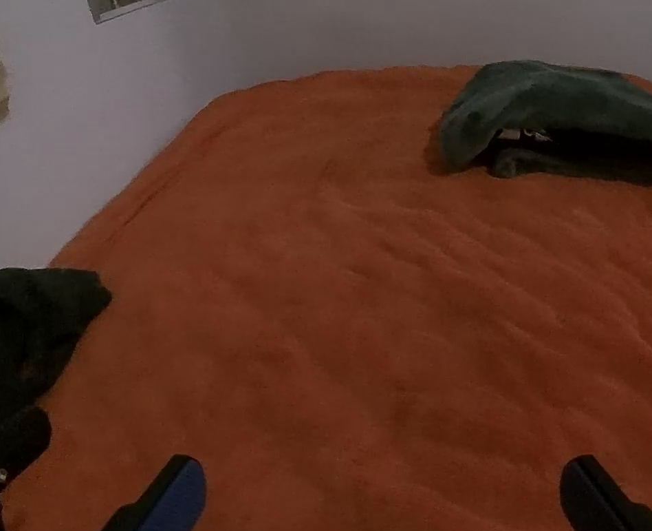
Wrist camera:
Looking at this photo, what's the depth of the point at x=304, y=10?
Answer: 126.2 cm
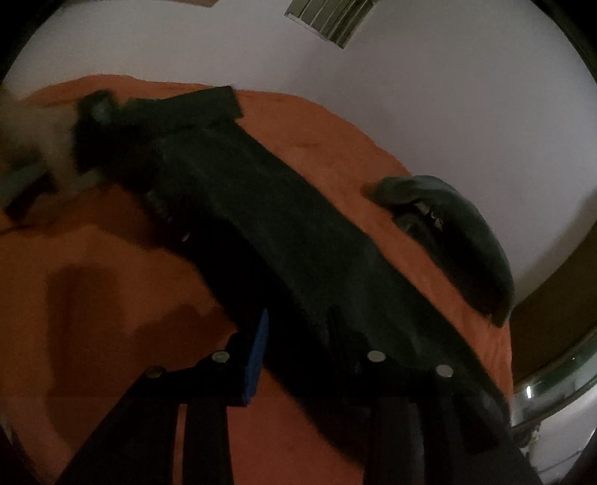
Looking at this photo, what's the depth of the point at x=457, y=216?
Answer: 36.7 cm
